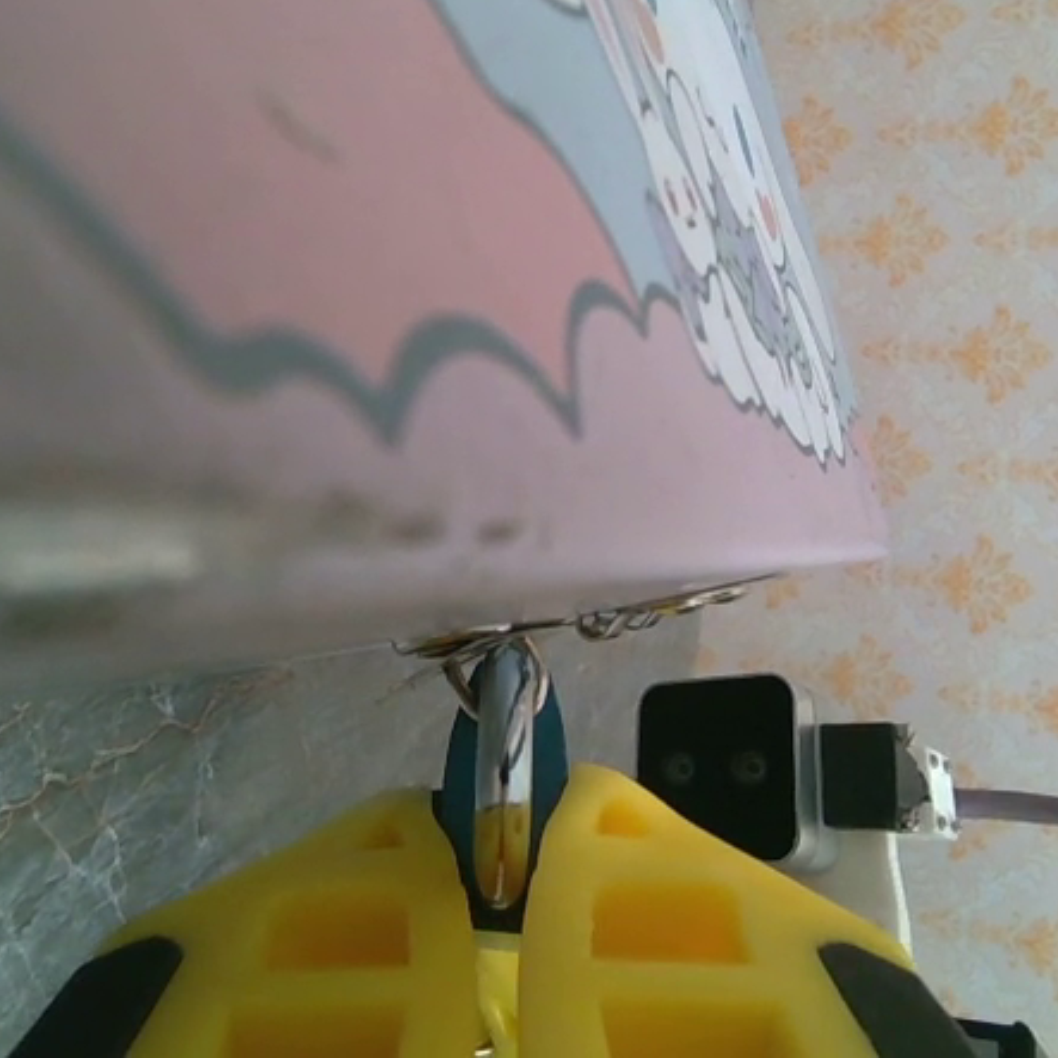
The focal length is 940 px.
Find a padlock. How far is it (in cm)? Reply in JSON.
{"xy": [500, 777], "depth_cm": 7.7}
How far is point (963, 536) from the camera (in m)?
0.581
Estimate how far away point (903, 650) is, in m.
0.592
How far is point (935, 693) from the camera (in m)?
0.584
